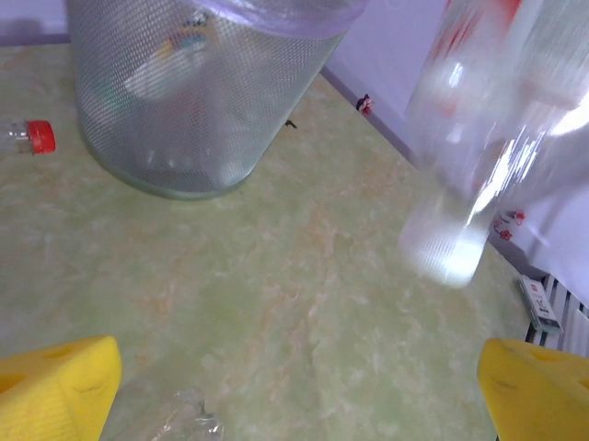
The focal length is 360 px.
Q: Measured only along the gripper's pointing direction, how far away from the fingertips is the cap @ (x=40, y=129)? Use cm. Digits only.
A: 24.7
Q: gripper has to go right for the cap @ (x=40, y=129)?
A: No.
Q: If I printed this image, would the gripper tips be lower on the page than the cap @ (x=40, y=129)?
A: Yes.
